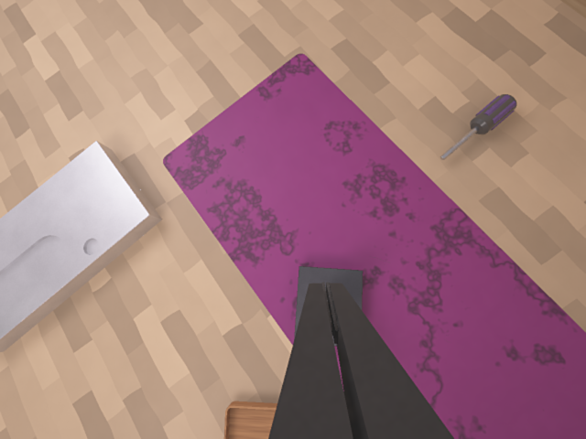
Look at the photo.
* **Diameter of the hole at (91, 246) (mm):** 17
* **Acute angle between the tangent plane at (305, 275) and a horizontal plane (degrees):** 0
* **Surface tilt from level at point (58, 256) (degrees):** 0
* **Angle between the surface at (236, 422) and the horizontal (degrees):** 0
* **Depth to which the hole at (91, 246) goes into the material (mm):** 4
